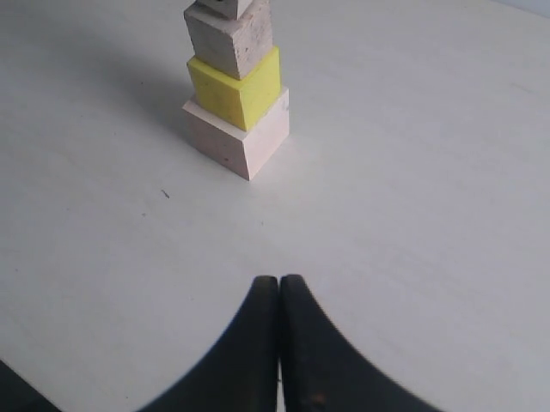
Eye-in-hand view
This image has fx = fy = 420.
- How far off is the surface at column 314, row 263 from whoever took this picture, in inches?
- 17.2 inches.
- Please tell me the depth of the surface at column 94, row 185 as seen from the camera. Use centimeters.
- 49.8 centimeters.
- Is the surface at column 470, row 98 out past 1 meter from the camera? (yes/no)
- No.
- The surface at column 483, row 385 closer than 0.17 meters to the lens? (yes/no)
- No.
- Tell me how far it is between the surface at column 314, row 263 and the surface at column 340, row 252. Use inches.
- 1.1 inches.
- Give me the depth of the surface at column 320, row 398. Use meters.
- 0.063 meters.
